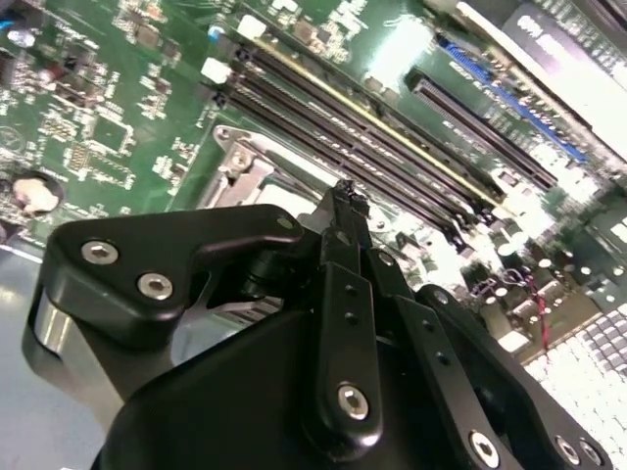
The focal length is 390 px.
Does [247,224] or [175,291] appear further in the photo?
[247,224]

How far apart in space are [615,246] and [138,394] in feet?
0.745

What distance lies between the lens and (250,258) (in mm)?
104

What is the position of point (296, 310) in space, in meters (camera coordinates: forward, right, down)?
(0.089, -0.004, 0.018)

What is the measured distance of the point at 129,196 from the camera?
0.660ft

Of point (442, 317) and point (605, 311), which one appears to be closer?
point (442, 317)

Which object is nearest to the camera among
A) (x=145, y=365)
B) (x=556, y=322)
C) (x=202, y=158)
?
(x=145, y=365)

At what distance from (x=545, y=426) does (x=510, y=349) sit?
0.171 metres

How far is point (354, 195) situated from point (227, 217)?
67 millimetres

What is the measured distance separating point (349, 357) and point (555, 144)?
173 mm

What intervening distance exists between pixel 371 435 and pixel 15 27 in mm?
195

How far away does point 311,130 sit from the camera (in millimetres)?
179

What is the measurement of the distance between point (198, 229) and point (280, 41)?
91 millimetres

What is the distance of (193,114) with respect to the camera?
0.579 feet

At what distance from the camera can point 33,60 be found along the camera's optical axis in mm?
162

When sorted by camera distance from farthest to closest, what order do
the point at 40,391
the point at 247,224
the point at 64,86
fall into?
the point at 40,391 > the point at 64,86 > the point at 247,224

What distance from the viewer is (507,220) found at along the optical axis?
0.698 feet

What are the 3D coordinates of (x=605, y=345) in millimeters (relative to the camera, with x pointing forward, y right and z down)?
(196, 150, 57)

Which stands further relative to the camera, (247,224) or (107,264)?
(247,224)

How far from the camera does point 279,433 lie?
0.061m

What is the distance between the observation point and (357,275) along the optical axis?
0.100 meters

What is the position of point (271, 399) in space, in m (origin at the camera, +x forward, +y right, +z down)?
(0.066, -0.007, 0.028)

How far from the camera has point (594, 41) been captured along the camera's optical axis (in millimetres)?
160
